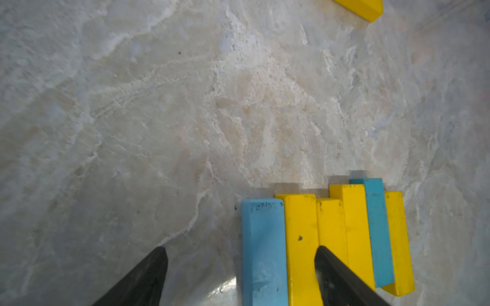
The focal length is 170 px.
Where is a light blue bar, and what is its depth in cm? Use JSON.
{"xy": [262, 213], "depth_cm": 12.0}
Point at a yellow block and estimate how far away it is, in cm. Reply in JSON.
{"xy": [402, 287], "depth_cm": 16.8}
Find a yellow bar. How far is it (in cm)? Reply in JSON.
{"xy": [332, 238], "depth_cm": 13.9}
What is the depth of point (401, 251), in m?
0.173
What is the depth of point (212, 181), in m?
0.123
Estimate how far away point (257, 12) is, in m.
0.158
